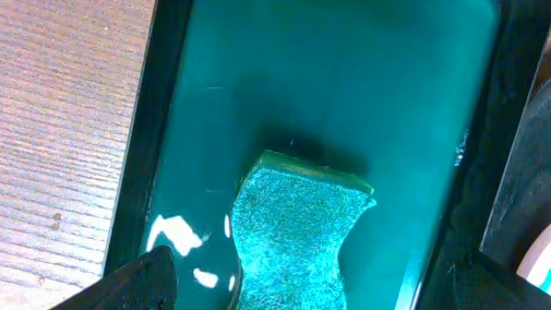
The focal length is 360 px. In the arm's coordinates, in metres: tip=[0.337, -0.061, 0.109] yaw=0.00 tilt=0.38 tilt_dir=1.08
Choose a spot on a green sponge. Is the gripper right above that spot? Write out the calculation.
Green sponge: pixel (303, 201)
Spot straight below the gripper: (282, 185)
Offset right in the picture ≈ 0.011 m
Offset up in the picture ≈ -0.009 m
Picture right, in the arm's axes = (cos(yaw), sin(yaw)) = (cos(0.00), sin(0.00)) = (1.000, 0.000)
Picture up, in the arm's axes = (-sin(yaw), cos(yaw)) = (0.000, 1.000)
Move = offset right × picture right + offset up × picture up = 0.011 × (1.000, 0.000) + (-0.009) × (0.000, 1.000) = (0.011, -0.009) m
New position = tip + move = (0.337, -0.061) + (0.011, -0.009) = (0.348, -0.070) m
Length of the move = √(0.011² + (-0.009)²) = 0.014 m
Lined up (within 0.02 m)? 0.014 < 0.02, so yes
